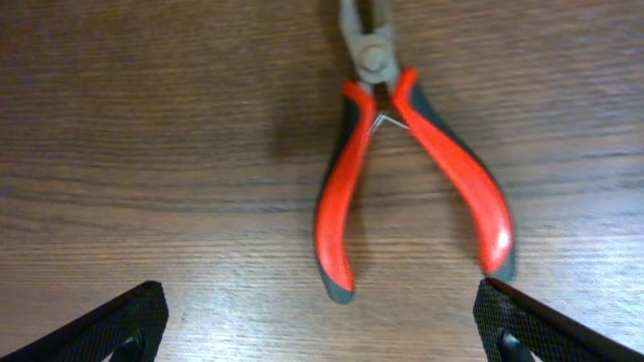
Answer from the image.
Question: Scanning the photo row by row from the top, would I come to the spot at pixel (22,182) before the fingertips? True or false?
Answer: True

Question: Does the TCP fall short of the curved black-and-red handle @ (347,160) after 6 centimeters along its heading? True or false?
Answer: False

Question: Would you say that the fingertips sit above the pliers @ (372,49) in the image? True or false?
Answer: False

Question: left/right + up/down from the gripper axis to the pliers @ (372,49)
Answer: 1.6 centimeters right, 6.4 centimeters up

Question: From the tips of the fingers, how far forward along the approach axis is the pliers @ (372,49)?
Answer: Approx. 4.0 centimeters

